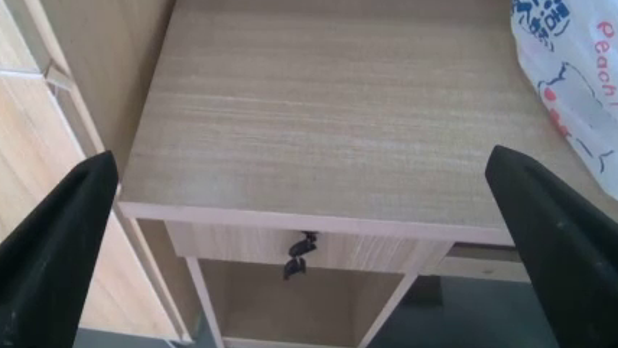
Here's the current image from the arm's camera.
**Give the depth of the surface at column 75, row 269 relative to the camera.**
~0.10 m

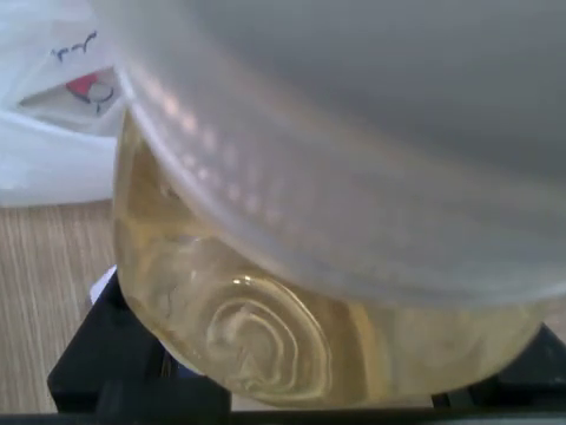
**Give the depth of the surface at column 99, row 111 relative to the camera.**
~0.33 m

